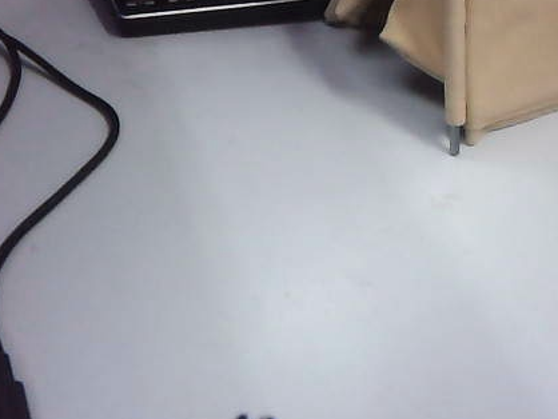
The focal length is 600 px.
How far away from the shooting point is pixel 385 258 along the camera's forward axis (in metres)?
0.257

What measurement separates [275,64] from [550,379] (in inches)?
8.59

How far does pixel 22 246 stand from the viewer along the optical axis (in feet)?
0.785

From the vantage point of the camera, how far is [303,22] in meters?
0.387

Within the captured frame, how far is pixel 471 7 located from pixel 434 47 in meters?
0.029

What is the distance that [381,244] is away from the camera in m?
0.262

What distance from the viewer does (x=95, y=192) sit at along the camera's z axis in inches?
10.34

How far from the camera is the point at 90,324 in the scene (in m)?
0.219

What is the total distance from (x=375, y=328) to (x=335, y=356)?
0.069 feet

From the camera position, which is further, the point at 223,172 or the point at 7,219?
the point at 223,172

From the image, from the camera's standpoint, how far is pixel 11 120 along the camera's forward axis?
0.941ft

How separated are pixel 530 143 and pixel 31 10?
29.3 cm

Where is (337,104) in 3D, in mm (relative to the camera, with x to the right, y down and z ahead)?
(32, -58, 330)

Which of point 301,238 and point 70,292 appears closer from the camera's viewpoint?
point 70,292

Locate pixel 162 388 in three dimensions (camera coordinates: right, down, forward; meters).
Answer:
(-0.038, 0.059, 0.206)

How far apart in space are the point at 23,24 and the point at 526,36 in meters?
0.272

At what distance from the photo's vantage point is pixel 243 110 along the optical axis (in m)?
0.315

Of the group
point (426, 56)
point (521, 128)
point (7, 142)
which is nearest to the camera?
point (7, 142)

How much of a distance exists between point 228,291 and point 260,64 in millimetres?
159

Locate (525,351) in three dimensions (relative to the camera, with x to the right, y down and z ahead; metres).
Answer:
(0.096, 0.055, 0.233)

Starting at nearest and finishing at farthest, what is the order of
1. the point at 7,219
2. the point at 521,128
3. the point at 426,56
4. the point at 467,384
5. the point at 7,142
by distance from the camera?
the point at 467,384 < the point at 7,219 < the point at 7,142 < the point at 426,56 < the point at 521,128

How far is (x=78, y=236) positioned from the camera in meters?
0.245

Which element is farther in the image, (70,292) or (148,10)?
(148,10)
